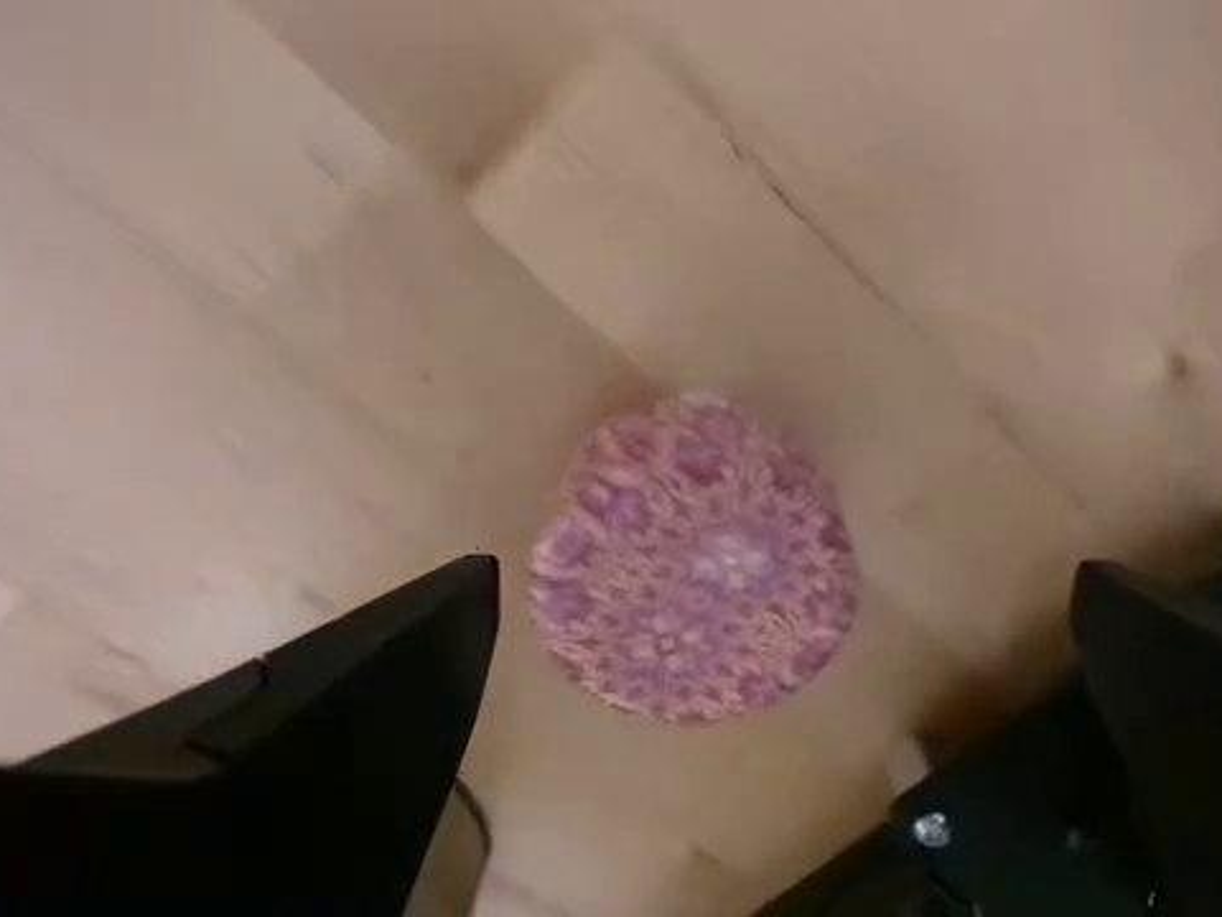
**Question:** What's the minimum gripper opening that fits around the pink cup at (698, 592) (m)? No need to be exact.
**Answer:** Best guess: 0.06 m.

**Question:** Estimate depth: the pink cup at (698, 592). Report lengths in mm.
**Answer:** Close to 146 mm.

